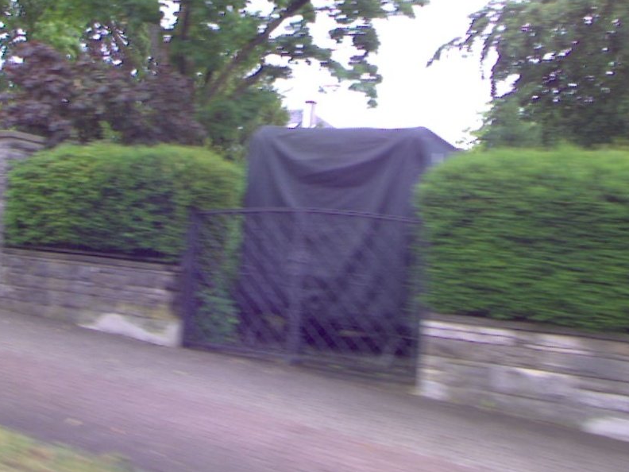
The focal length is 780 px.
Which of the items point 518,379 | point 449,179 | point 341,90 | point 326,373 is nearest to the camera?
point 518,379

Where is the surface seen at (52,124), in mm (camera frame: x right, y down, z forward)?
(-3692, -1504, 10892)

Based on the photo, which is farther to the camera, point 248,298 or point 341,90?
point 341,90

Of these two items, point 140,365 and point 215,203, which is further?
point 215,203

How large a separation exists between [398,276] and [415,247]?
69 centimetres

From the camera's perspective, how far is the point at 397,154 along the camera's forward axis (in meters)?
8.44

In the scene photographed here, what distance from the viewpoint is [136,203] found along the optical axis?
8.84 m

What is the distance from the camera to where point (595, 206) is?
253 inches

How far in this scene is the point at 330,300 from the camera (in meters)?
8.61

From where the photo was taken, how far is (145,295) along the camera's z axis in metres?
8.75

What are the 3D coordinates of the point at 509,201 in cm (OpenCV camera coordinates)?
(165, -28, 679)

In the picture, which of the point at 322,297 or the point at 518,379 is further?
the point at 322,297

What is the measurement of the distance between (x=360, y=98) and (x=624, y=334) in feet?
26.4

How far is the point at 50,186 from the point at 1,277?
137 centimetres

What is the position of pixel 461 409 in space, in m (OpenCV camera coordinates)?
(1.28, 1.46, 6.86)

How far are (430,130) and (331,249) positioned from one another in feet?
5.39

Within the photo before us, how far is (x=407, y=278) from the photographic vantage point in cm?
786

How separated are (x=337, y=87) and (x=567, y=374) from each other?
27.7 ft

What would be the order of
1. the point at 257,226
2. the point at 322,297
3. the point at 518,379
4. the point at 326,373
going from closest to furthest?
the point at 518,379 → the point at 326,373 → the point at 322,297 → the point at 257,226

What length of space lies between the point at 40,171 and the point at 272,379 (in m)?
4.28

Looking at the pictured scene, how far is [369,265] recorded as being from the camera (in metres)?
8.46

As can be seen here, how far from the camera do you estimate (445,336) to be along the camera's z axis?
7079 mm

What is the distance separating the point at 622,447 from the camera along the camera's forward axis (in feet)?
20.2
